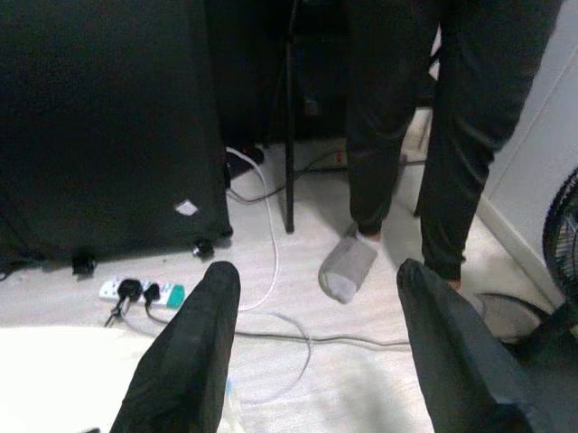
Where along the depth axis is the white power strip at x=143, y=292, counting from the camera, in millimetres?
Close to 822 millimetres.

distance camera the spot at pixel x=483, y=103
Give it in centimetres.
59.2 centimetres or so.

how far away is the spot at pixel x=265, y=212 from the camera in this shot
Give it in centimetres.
Looks like 106.4 centimetres.

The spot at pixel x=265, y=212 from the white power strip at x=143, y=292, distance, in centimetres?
I'd say 39.7 centimetres.

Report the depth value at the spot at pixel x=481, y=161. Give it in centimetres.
Close to 67.8 centimetres.

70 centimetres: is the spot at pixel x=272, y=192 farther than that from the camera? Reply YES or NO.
YES

